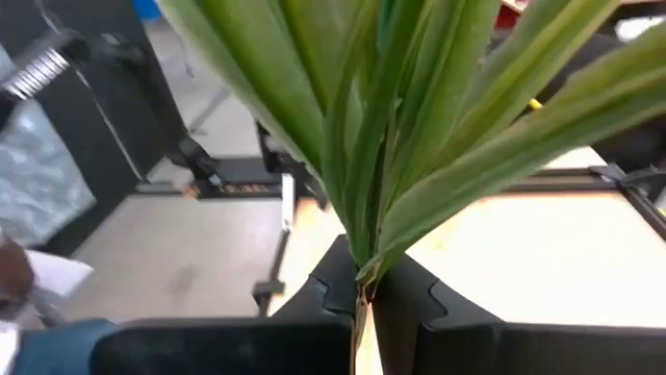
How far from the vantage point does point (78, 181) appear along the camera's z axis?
2067 millimetres

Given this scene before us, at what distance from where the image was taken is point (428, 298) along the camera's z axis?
6.5cm

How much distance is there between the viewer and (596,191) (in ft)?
2.410

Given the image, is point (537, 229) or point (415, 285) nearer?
point (415, 285)

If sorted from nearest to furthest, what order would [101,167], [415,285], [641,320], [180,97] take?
[415,285], [641,320], [101,167], [180,97]

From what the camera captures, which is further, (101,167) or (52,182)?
(101,167)

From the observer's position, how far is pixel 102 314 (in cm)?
167.9

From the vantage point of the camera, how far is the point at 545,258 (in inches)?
24.23

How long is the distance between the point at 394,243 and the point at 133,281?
211.9 centimetres

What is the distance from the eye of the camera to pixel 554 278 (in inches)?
22.86

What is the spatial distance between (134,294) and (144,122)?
1.511 meters

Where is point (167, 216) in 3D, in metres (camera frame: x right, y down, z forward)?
(-1.133, 0.182, 2.256)

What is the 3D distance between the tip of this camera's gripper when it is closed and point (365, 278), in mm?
31

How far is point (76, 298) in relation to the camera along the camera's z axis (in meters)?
1.783

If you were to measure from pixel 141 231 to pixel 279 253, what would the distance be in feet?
6.068

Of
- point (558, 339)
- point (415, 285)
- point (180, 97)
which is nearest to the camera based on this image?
point (558, 339)

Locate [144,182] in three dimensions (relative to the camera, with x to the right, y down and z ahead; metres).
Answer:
(-1.509, -0.049, 2.639)

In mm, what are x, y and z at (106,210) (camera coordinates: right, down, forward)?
(-1571, 150, 2291)

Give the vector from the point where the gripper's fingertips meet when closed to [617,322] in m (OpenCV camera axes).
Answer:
(0.422, 0.185, 0.400)

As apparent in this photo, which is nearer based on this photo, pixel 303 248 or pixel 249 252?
pixel 303 248

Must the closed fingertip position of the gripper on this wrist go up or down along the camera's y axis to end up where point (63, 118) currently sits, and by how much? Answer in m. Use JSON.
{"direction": "up", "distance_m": 0.441}

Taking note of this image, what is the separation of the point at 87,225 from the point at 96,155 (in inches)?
18.21

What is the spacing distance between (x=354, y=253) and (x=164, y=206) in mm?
2558

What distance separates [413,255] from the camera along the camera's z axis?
2.168 feet

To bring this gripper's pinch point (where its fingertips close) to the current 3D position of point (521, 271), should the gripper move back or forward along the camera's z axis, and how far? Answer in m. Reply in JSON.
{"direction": "forward", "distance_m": 0.491}

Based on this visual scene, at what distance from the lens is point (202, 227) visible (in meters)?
2.111

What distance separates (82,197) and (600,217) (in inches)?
100.58
